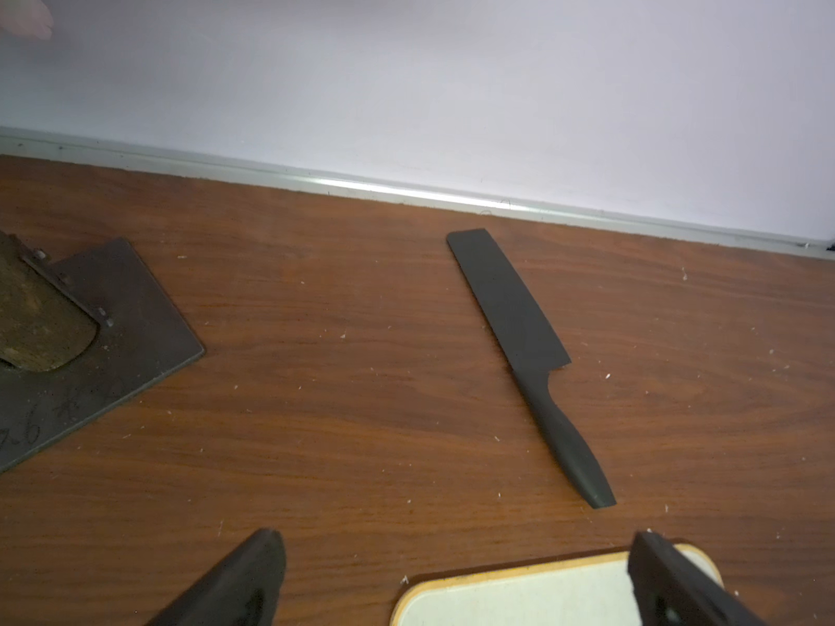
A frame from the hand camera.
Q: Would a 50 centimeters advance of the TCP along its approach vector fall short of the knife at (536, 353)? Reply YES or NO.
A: NO
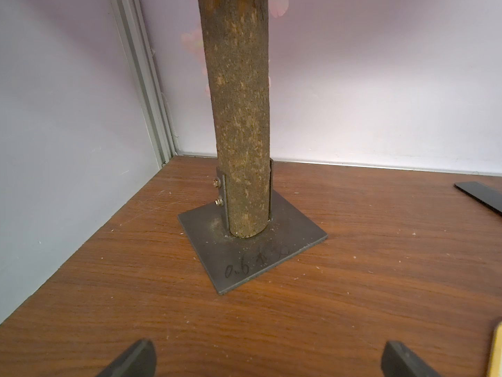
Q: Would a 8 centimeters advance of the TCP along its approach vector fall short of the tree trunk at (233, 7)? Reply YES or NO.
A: YES
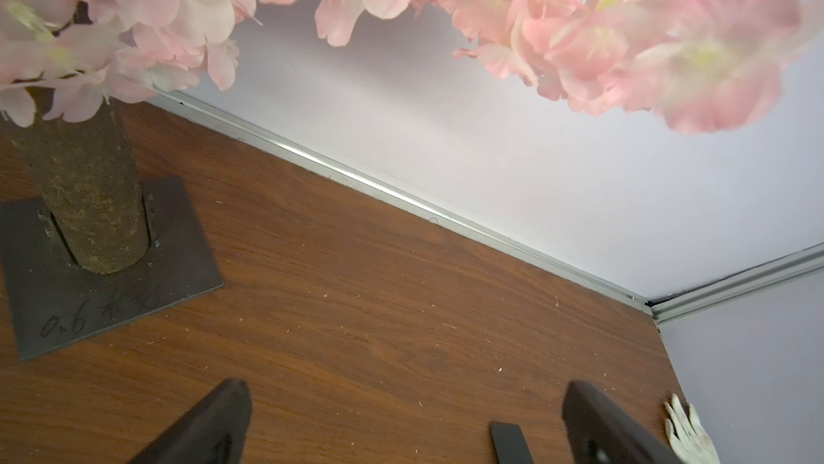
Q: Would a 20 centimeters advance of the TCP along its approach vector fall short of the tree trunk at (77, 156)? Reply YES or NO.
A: NO
